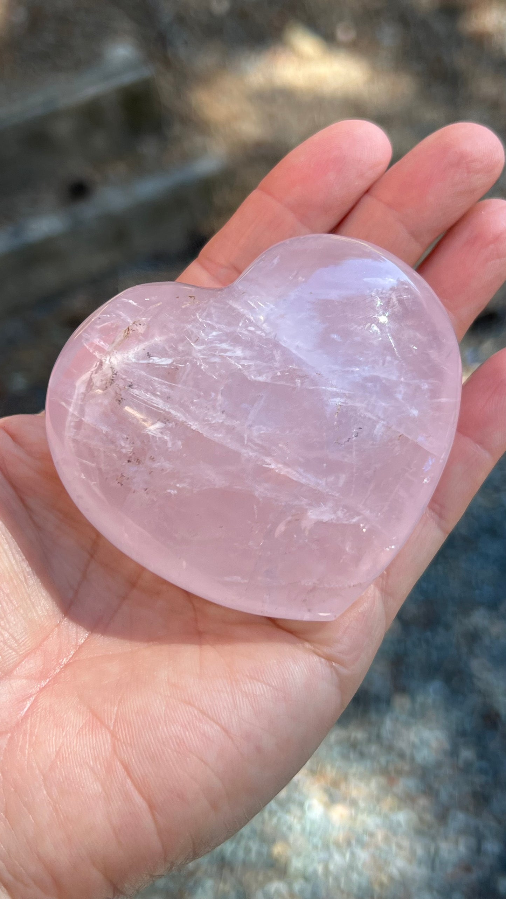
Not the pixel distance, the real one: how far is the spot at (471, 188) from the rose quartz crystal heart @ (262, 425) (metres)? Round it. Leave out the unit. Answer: 0.08
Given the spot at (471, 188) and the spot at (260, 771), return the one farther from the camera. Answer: spot at (471, 188)
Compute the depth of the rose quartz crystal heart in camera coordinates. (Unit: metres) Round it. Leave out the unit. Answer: 0.20
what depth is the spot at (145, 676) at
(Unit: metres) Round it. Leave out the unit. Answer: 0.20
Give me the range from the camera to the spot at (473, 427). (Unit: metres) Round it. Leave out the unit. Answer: 0.22
